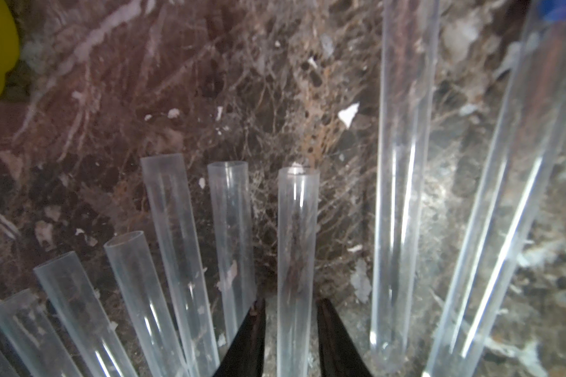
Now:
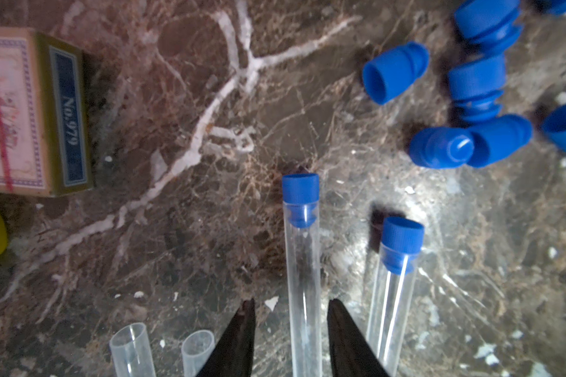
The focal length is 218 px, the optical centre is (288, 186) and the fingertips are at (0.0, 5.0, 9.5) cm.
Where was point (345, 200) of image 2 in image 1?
out of view
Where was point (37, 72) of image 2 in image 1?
out of view
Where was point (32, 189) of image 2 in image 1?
out of view
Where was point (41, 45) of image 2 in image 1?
out of view
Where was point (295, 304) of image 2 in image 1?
[386, 112]
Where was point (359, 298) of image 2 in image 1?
[480, 98]
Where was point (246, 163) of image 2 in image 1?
out of view
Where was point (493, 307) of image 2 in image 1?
out of view
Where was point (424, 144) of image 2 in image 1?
out of view
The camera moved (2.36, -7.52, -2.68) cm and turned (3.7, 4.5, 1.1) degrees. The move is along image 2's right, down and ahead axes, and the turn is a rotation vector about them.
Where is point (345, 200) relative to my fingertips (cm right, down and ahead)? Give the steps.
Same point in image 1: out of view, so can't triangulate
Depth ~ 9.9 cm
Right of the camera = (x - centre x) * depth / focal length = (345 - 288) * 9.9 / 218 = 2.6 cm
Down from the camera = (y - centre y) * depth / focal length = (200 - 186) * 9.9 / 218 = 0.6 cm
Offset = (right, down, depth) - fingertips = (2.6, 0.6, 9.9) - (0.0, 5.0, 9.5) = (2.6, -4.4, 0.4) cm
Between the fingers? no
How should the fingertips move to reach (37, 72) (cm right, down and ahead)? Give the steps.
Same point in image 1: out of view, so can't triangulate
Depth ~ 8.1 cm
Right of the camera ~ -9.4 cm
Down from the camera ~ -4.0 cm
Offset = (right, down, depth) - fingertips = (-9.4, -4.0, 8.1) - (0.0, 5.0, 9.5) = (-9.4, -9.0, -1.4) cm
Between the fingers? no
